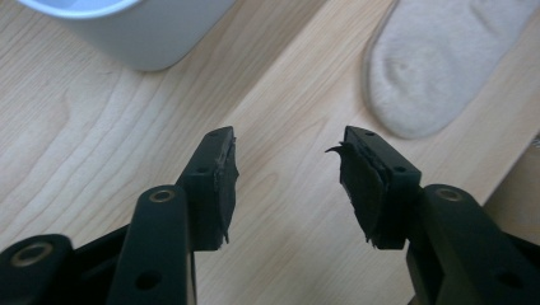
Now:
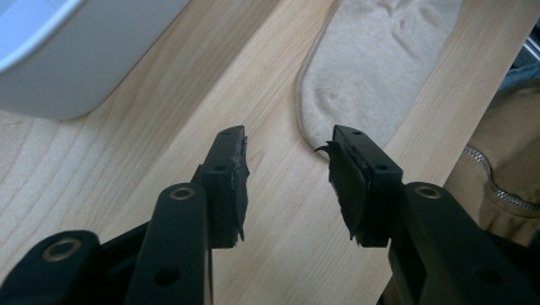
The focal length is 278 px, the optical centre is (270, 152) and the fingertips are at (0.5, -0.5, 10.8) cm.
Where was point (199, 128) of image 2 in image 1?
[267, 91]
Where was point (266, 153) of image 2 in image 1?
[330, 119]
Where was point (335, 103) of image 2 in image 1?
[404, 74]
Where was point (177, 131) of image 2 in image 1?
[247, 91]
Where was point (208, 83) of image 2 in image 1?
[279, 47]
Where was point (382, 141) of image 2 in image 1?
[449, 117]
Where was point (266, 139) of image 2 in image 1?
[331, 105]
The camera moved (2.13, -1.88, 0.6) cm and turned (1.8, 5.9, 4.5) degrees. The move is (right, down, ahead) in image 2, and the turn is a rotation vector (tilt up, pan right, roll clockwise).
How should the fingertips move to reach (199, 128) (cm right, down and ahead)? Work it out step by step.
In image 1: (267, 91)
Lens distortion: small
Without the rotation = (267, 91) rotated by (-1.8, -5.9, -4.5) degrees = (234, 101)
Parallax in x = 234 - 199 = 35 px
Pixels from centre = 234 - 270 = -36 px
Depth = (focal length * move right - pixels from centre * move ahead) / parallax = (278 * 2.13 - (-36) * 0.6) / 35 = (592.14 - (-21.6)) / 35 = 613.74 / 35 = 17.5 cm
Right of the camera = (x - centre x) * depth / focal length = (199 - 270) * 17.5 / 278 = -4.5 cm
Down from the camera = (y - centre y) * depth / focal length = (128 - 152) * 17.5 / 278 = -1.5 cm
Offset = (right, down, depth) - fingertips = (-4.5, -1.5, 17.5) - (0.5, -0.5, 10.8) = (-5.0, -1.0, 6.7) cm
If I closed now, would that point be between the fingertips? no
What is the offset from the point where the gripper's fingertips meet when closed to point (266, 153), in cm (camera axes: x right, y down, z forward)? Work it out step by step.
In image 1: (330, 119)
Lens distortion: small
Without the rotation = (330, 119) rotated by (-1.8, -5.9, -4.5) degrees = (298, 125)
Parallax in x = 298 - 266 = 32 px
Pixels from centre = 298 - 270 = 28 px
Depth = (focal length * move right - pixels from centre * move ahead) / parallax = (278 * 2.13 - 28 * 0.6) / 32 = (592.14 - 16.8) / 32 = 575.34 / 32 = 18.0 cm
Right of the camera = (x - centre x) * depth / focal length = (266 - 270) * 18.0 / 278 = -0.3 cm
Down from the camera = (y - centre y) * depth / focal length = (153 - 152) * 18.0 / 278 = 0.1 cm
Offset = (right, down, depth) - fingertips = (-0.3, 0.1, 18.0) - (0.5, -0.5, 10.8) = (-0.8, 0.6, 7.2) cm
If I closed now, would that point be between the fingertips? no
